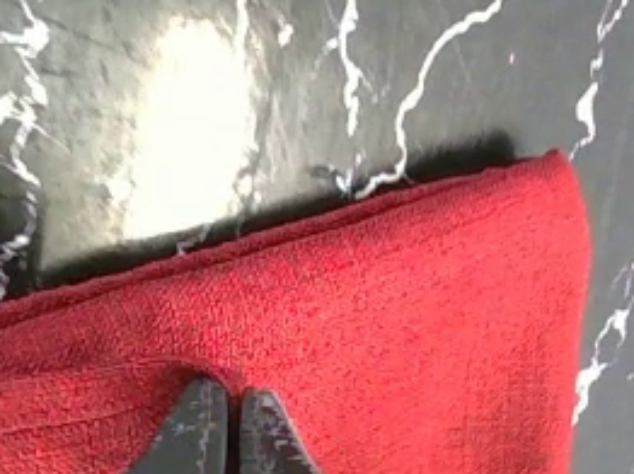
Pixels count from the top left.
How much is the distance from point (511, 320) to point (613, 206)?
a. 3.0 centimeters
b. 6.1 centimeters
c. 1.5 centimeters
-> b
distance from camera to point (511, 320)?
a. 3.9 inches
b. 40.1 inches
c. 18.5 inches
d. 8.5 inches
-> d
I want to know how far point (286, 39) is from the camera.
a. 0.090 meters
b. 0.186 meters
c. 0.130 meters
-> b
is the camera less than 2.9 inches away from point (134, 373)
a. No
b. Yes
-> a
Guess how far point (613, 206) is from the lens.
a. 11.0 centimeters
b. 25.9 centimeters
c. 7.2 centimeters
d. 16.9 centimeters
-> b
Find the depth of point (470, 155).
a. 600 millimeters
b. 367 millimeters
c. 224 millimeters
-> c
